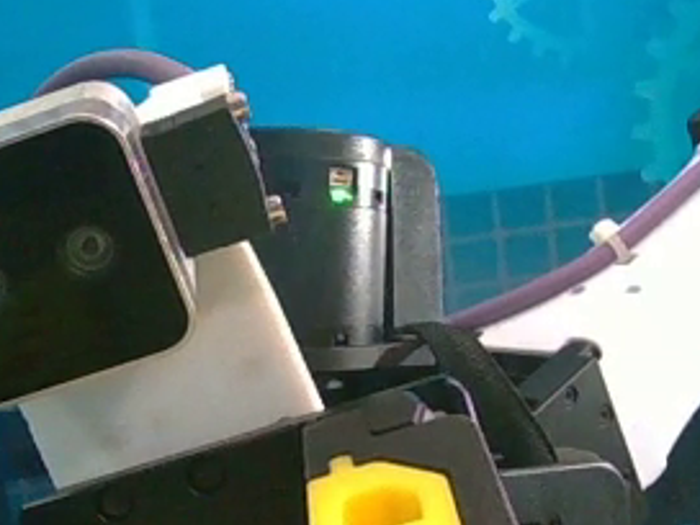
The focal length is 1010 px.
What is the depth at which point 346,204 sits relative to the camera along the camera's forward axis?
236 mm

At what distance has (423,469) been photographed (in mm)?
142

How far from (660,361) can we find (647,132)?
445mm

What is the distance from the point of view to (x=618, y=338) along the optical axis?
1.022 ft

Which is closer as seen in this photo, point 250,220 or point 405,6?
point 250,220

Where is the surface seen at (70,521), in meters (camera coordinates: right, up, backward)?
(-0.046, -0.042, -0.159)

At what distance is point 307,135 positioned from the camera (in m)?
0.233

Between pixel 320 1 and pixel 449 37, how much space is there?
9.3 centimetres

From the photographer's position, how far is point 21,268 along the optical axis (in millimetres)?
151

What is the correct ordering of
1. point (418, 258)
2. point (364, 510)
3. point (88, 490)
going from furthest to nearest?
1. point (418, 258)
2. point (88, 490)
3. point (364, 510)

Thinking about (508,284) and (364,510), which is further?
(508,284)

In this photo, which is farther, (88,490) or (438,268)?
(438,268)

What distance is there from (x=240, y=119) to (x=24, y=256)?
0.039 meters

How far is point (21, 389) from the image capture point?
159mm

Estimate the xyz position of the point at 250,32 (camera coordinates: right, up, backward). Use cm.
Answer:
(-7.0, 15.9, -69.7)

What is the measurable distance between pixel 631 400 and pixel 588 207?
0.445 metres

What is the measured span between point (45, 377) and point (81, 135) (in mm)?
41

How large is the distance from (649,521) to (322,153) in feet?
1.993

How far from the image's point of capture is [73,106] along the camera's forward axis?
0.148 meters

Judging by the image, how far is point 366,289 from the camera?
0.239 m

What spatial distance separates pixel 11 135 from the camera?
0.146 m

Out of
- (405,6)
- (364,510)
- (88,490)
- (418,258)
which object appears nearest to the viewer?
(364,510)

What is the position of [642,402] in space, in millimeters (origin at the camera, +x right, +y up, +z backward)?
(87, -42, -308)
